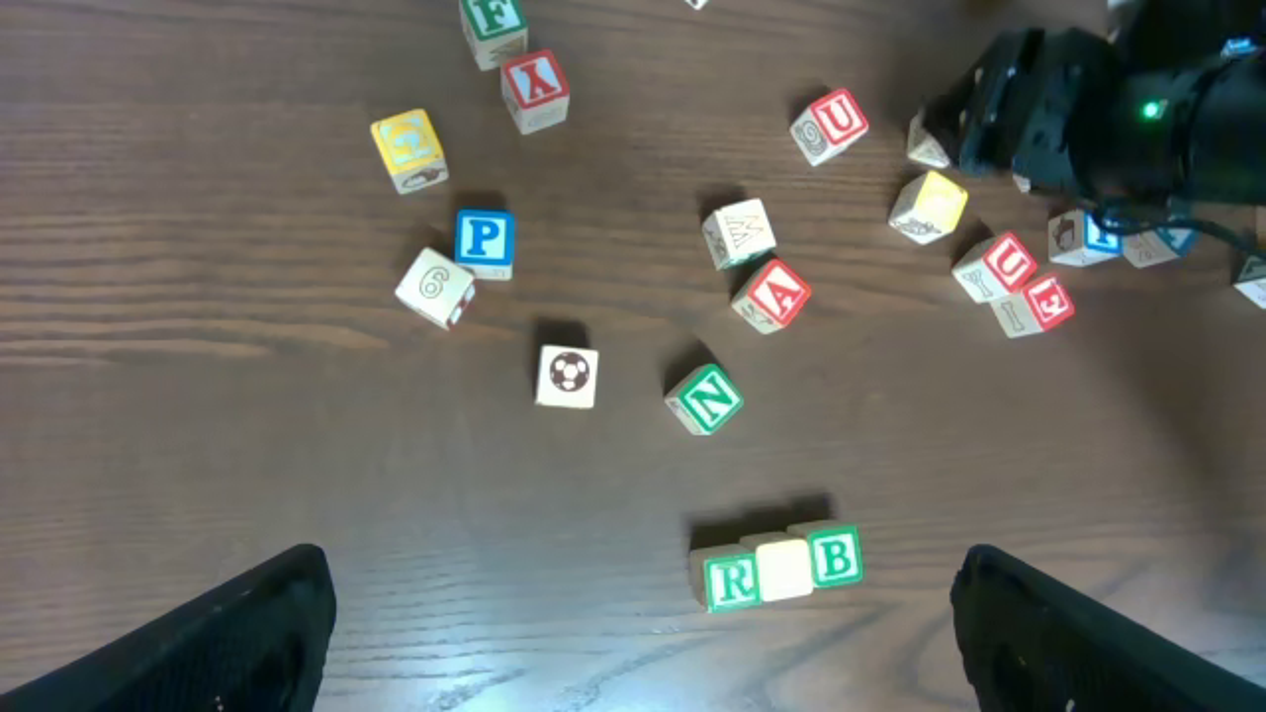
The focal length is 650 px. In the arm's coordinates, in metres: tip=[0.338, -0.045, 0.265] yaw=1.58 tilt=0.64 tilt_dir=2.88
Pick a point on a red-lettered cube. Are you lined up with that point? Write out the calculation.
Red-lettered cube: at (776, 293)
Where the gripper would land, going straight down: (537, 492)
Gap right in the image: about 0.129 m
Gap up in the image: about 0.113 m
Image right, in the arm's axes = (cos(yaw), sin(yaw)) = (cos(1.58), sin(1.58)) = (-0.009, 1.000)
Image up, in the arm's axes = (-sin(yaw), cos(yaw)) = (-1.000, -0.009)
Move = gap right * image right + gap up * image up = 0.129 * (-0.009, 1.000) + 0.113 * (-1.000, -0.009) = (-0.114, 0.128) m
New position = tip + move = (0.338, -0.045) + (-0.114, 0.128) = (0.224, 0.083) m
Length of the move = sqrt((-0.114)^2 + 0.128^2) = 0.171 m
Lined up (within 0.02 m)? 0.171 >= 0.02, so no
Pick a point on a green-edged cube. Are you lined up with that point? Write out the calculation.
Green-edged cube: at (833, 536)
Where the gripper would land, going straight down: (537, 492)
Gap right in the image: about 0.162 m
Gap up in the image: about -0.022 m
Image right, in the arm's axes = (cos(yaw), sin(yaw)) = (cos(1.58), sin(1.58)) = (-0.009, 1.000)
Image up, in the arm's axes = (-sin(yaw), cos(yaw)) = (-1.000, -0.009)
Move = gap right * image right + gap up * image up = 0.162 * (-0.009, 1.000) + (-0.022) * (-1.000, -0.009) = (0.021, 0.162) m
New position = tip + move = (0.338, -0.045) + (0.021, 0.162) = (0.359, 0.117) m
Length of the move = sqrt(0.021^2 + 0.162^2) = 0.163 m
Lined up (within 0.02 m)? 0.163 >= 0.02, so no
